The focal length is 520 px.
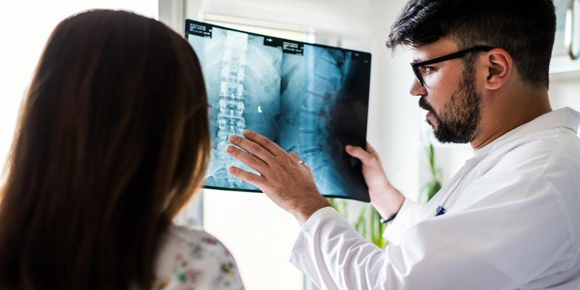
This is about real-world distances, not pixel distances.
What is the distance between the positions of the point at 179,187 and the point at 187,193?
0.02 metres

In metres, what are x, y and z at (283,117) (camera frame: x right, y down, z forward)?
(-0.02, -0.07, 1.39)

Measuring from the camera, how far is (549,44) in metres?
1.26

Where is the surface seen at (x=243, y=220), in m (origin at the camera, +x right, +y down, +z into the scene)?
(-0.20, 0.33, 2.24)

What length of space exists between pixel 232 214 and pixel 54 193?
1.61 m

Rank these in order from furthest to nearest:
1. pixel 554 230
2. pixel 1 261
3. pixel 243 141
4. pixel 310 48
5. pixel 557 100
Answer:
pixel 557 100
pixel 310 48
pixel 243 141
pixel 554 230
pixel 1 261

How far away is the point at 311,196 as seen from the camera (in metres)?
1.26

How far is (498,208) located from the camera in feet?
3.28

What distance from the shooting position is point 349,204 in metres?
2.47

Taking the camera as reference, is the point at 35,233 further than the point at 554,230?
No

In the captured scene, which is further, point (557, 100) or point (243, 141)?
point (557, 100)

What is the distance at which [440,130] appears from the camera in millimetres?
1315

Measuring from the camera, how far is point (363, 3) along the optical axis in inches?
97.3

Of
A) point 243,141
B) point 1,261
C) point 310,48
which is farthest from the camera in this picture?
point 310,48

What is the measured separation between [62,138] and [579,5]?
1693 mm

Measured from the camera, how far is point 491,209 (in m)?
1.01

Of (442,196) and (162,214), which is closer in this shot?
(162,214)

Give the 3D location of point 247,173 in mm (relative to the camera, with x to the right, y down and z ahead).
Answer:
(-100, 68, 1232)

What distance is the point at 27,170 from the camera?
0.63 m

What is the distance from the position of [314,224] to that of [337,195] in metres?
0.30

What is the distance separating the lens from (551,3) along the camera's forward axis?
127 cm

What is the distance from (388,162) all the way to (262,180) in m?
1.41

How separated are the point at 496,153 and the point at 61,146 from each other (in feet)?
3.05
